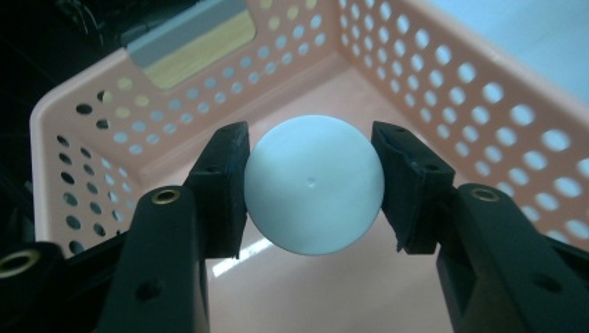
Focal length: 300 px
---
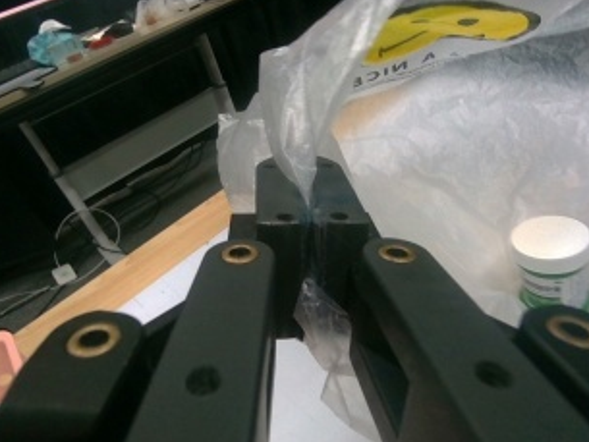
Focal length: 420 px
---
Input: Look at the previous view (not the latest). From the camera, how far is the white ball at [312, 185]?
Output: 8.8cm
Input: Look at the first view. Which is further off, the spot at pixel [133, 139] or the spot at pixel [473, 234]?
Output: The spot at pixel [133, 139]
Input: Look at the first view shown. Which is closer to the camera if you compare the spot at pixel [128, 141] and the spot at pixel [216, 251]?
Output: The spot at pixel [216, 251]
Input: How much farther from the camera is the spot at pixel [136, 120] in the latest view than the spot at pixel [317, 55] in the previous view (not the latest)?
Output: 139.5cm
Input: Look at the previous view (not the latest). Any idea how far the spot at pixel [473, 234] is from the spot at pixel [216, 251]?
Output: 6.5cm
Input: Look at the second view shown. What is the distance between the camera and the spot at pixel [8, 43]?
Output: 128.1cm
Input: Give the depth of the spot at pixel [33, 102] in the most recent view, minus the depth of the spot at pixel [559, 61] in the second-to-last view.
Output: 70.0cm
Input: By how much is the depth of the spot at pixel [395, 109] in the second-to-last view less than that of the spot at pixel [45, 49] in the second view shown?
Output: 90.5cm
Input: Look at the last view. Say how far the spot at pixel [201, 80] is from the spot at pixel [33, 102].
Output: 94.4cm
